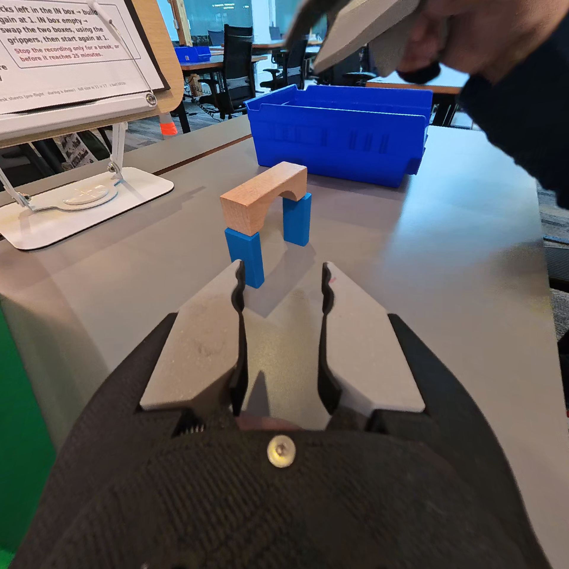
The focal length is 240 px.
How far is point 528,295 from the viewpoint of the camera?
235mm

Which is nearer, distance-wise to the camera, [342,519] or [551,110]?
[342,519]

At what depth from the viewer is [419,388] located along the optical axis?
0.218 feet

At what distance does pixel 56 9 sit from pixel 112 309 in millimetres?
304

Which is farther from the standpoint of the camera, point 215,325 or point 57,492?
point 215,325

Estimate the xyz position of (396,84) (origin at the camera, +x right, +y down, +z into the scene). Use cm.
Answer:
(65.7, -117.3, 139.9)

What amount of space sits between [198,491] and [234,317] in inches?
2.12

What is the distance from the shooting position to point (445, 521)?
4.1 cm

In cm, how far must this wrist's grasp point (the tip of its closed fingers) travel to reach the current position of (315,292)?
9.7

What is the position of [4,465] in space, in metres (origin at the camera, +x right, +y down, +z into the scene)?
(-0.143, 0.092, 0.121)

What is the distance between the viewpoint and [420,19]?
0.565 feet

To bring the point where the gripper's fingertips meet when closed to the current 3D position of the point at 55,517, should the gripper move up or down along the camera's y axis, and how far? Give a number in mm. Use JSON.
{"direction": "down", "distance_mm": 57}

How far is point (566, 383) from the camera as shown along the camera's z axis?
11.07 inches

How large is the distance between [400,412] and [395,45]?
233 millimetres

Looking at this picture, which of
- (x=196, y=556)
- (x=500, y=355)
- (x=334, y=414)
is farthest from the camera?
(x=500, y=355)

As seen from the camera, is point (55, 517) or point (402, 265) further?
point (402, 265)

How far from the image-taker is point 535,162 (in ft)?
0.789

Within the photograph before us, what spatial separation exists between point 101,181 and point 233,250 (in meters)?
0.368

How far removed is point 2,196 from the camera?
40.3cm

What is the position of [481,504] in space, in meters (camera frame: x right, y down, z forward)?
(0.038, 0.042, 0.046)

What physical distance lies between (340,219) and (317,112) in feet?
0.565

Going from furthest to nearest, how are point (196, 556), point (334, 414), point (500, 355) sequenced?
1. point (500, 355)
2. point (334, 414)
3. point (196, 556)

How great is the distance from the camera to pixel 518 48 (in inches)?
7.42

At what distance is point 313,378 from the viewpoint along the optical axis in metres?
0.182

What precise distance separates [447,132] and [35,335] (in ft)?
2.845

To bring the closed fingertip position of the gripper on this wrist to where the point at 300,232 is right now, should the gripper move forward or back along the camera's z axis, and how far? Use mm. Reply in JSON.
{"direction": "forward", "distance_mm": 128}

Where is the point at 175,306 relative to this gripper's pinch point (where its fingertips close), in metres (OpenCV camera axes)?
(-0.106, 0.036, 0.080)
